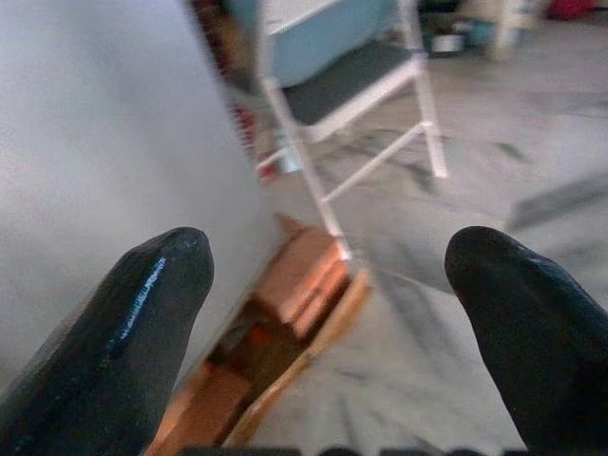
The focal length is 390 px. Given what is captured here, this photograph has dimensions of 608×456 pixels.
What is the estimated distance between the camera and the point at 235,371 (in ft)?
2.814

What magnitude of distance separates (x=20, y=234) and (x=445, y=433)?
760mm

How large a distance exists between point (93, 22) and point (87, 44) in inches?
0.94

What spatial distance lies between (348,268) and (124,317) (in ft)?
3.167

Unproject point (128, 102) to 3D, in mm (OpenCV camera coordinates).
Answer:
(-214, -152, 464)

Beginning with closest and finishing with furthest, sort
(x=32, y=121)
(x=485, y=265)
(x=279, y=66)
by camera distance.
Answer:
(x=485, y=265)
(x=32, y=121)
(x=279, y=66)

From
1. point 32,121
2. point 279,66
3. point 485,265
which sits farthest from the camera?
point 279,66

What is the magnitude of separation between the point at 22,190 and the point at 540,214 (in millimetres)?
1065

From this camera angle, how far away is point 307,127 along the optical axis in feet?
2.635

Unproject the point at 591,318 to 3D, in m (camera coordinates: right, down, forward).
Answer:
(0.046, 0.015, 0.063)

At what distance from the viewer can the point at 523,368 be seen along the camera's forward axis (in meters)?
0.075

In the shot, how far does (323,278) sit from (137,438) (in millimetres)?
786

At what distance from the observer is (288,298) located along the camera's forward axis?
0.787 m

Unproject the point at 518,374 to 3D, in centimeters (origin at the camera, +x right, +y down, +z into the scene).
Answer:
(4.2, 2.9, 7.7)

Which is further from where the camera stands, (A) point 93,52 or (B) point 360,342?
(B) point 360,342

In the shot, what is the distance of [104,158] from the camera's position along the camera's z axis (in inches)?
17.82

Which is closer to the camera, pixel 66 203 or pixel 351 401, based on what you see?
pixel 66 203

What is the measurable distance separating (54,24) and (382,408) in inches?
31.71

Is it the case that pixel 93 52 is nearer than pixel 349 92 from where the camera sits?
Yes

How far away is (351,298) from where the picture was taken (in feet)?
2.954

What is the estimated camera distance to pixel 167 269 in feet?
0.252

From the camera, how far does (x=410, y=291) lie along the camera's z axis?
93.2cm

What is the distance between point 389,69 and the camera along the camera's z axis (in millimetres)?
872
